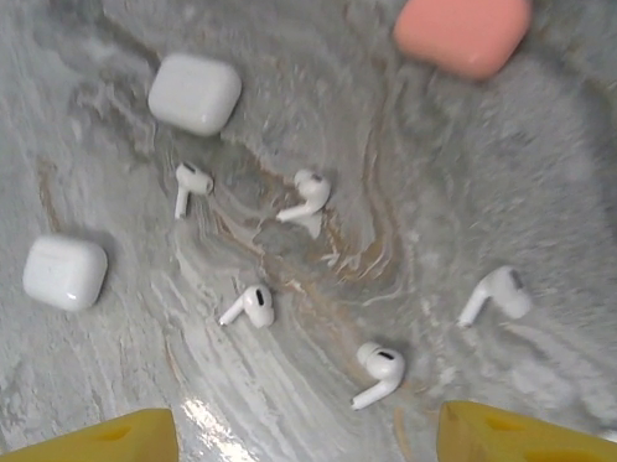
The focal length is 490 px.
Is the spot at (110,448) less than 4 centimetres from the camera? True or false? False.
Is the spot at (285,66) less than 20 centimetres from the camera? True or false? False.
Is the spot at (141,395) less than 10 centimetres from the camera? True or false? False.
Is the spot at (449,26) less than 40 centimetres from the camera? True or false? True.
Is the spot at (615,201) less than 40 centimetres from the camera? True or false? True.
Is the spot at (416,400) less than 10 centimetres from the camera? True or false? False.
